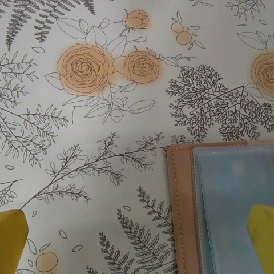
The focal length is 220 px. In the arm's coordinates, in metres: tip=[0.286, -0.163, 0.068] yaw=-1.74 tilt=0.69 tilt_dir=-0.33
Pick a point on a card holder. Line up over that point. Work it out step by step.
Card holder: pixel (239, 194)
Where the gripper would land: (125, 208)
Error right in the picture ~ 0.080 m
Error up in the picture ~ 0.008 m
Picture right, in the arm's axes = (cos(yaw), sin(yaw)) = (cos(-1.74), sin(-1.74)) = (-0.168, -0.986)
Picture up, in the arm's axes = (-sin(yaw), cos(yaw)) = (0.986, -0.168)
Move = error right * picture right + error up * picture up = 0.080 * (-0.168, -0.986) + 0.008 * (0.986, -0.168) = (-0.006, -0.080) m
New position = tip + move = (0.286, -0.163) + (-0.006, -0.080) = (0.280, -0.243) m
Length of the move = sqrt((-0.006)**2 + (-0.080)**2) = 0.080 m
Lined up already (within 0.02 m)? 0.080 >= 0.02, so no
